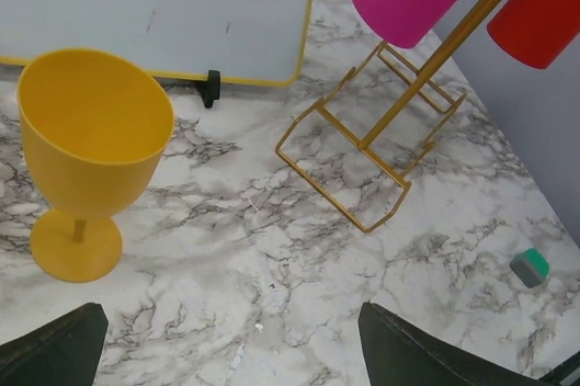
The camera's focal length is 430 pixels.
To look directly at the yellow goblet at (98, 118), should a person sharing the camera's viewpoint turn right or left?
Left
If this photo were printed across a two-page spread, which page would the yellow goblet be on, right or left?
Left
